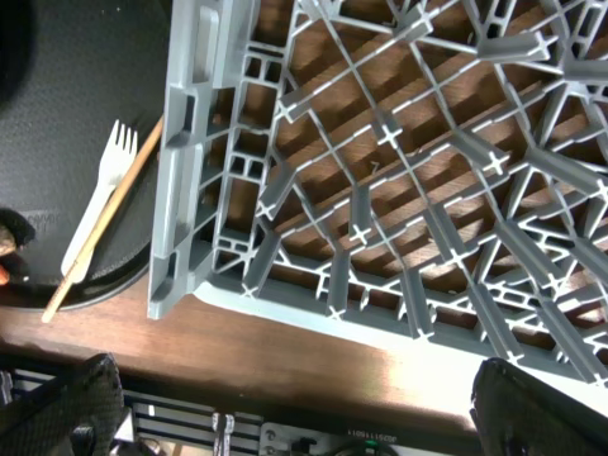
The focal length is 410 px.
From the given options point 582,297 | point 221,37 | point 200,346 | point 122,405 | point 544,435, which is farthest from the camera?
point 200,346

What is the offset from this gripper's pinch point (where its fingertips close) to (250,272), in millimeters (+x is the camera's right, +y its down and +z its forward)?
(-31, -7, 157)

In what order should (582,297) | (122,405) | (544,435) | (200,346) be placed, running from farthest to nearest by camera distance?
1. (200,346)
2. (582,297)
3. (122,405)
4. (544,435)

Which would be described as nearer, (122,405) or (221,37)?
(122,405)

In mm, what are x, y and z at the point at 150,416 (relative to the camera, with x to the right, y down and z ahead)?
(-152, 186, 401)

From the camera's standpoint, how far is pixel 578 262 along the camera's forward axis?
30.6cm

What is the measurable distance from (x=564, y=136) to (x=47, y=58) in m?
0.37

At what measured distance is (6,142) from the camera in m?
0.33

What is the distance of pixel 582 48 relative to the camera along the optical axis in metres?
0.24

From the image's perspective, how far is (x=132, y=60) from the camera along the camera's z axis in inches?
11.47

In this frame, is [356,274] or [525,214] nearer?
[525,214]

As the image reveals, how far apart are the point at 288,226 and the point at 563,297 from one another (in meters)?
0.21

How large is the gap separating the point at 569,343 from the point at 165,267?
0.26 m

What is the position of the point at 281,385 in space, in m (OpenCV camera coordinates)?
(-0.021, 0.149, 0.389)

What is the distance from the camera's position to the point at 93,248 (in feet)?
1.10

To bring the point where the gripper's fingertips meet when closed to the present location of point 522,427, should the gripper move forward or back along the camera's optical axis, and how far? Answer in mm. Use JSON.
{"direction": "back", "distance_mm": 18}

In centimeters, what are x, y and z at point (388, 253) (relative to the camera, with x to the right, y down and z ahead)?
(6.6, 2.0, 32.5)

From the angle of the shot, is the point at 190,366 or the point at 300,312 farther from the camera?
the point at 190,366

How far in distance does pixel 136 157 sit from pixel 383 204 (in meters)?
0.19

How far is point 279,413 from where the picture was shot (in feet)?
1.28

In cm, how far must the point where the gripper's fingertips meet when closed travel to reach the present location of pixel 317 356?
28.8

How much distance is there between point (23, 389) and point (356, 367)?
0.34 meters

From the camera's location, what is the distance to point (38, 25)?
11.45 inches

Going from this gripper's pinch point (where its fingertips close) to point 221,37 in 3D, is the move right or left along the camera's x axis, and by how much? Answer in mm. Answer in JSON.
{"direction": "left", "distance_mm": 44}

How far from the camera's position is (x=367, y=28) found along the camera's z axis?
0.25 m

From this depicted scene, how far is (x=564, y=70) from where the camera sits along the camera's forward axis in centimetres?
24.8

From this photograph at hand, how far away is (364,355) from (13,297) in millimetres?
326
